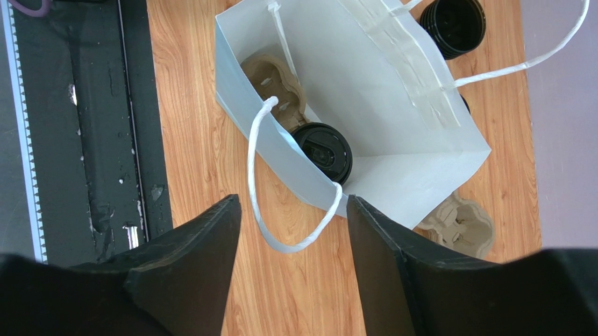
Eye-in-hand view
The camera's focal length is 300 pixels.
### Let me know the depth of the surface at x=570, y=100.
about 54.7 centimetres

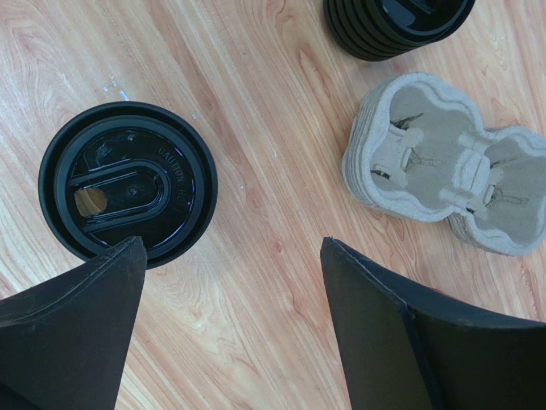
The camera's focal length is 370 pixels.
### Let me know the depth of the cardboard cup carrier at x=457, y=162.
about 30.9 centimetres

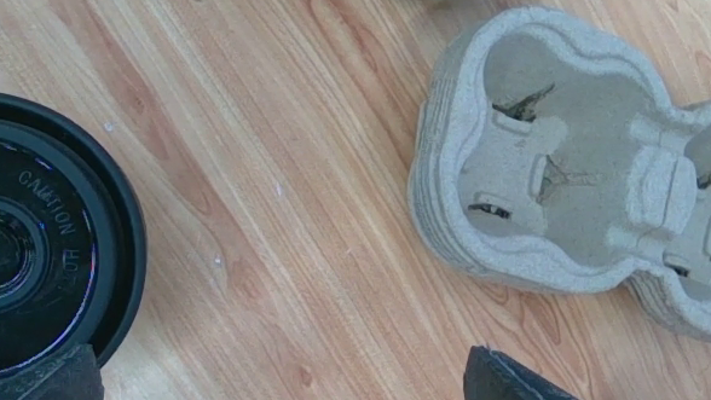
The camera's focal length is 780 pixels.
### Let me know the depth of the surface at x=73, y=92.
about 30.1 centimetres

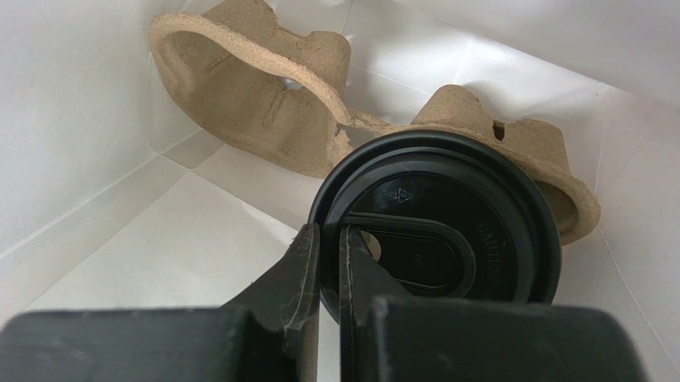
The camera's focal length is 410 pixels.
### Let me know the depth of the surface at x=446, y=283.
about 15.2 centimetres

